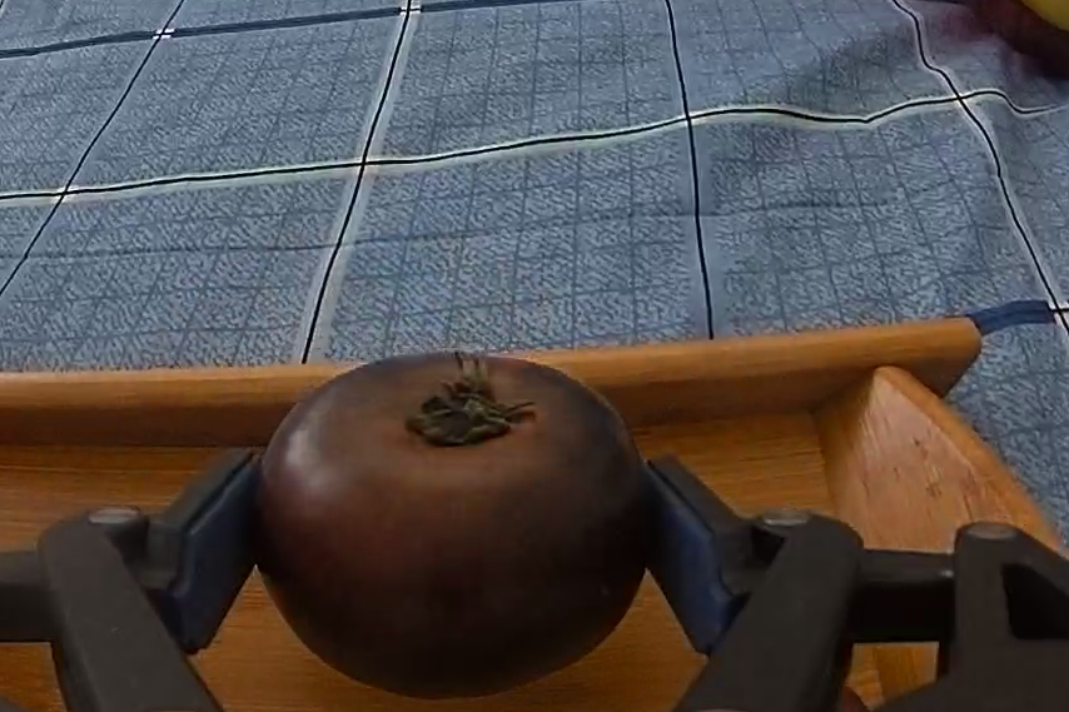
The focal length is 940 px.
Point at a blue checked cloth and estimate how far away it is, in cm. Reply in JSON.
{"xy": [214, 137], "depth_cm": 31.9}
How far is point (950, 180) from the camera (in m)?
0.261
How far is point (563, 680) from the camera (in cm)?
15.8
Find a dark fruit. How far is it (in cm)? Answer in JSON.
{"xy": [452, 524], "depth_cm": 10.8}
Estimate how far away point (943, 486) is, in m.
0.163
